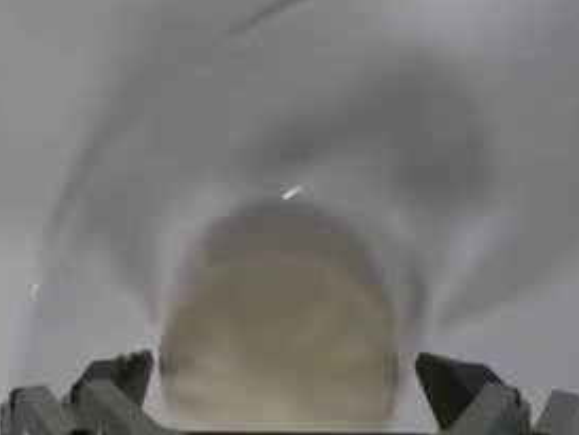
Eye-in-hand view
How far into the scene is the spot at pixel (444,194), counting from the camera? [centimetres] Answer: Approximately 24.7 centimetres.
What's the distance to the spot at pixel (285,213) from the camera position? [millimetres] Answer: Approximately 246 millimetres.
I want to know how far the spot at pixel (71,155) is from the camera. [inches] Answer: Approximately 9.9 inches.
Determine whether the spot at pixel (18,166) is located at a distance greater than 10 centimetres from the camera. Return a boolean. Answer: True
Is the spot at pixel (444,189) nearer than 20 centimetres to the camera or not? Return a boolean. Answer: False
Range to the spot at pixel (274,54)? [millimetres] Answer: Approximately 228 millimetres.
